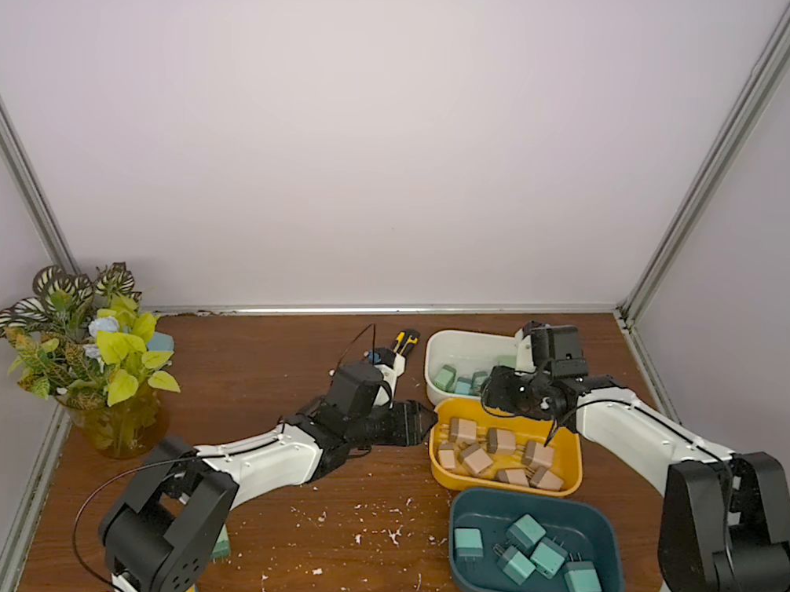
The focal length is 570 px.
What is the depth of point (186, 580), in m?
0.528
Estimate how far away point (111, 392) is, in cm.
81.3
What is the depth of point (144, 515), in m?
0.533
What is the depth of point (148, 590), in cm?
51.3
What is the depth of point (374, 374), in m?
0.763
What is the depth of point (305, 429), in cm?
71.5
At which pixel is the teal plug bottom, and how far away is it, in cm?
(517, 567), 83.7 cm
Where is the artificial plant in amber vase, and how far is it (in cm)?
(98, 356), 82.1 cm
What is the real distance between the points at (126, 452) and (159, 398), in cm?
11.6
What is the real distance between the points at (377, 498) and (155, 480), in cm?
50.6
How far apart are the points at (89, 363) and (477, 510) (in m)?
0.664
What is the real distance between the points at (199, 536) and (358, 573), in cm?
44.1
